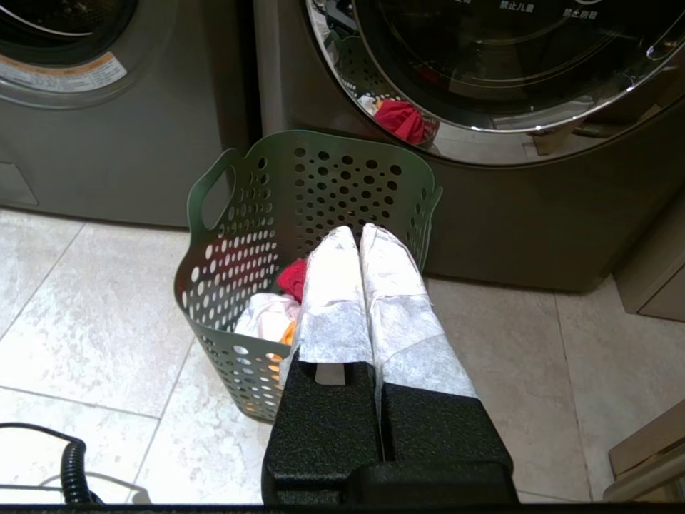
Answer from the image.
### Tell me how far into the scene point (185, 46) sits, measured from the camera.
The estimated depth of point (185, 46) from the camera is 0.681m.

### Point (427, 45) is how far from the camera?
The photo places point (427, 45) at a depth of 0.614m.

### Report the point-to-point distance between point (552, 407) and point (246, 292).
As the crow flies, point (552, 407) to point (246, 292) is 0.545m.

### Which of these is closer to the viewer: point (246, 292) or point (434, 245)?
In this photo, of point (246, 292) and point (434, 245), the one closer to the camera is point (246, 292).

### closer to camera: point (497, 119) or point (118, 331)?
Out of point (497, 119) and point (118, 331), closest to the camera is point (497, 119).

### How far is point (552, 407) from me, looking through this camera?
Looking through the camera, point (552, 407) is about 0.786m away.

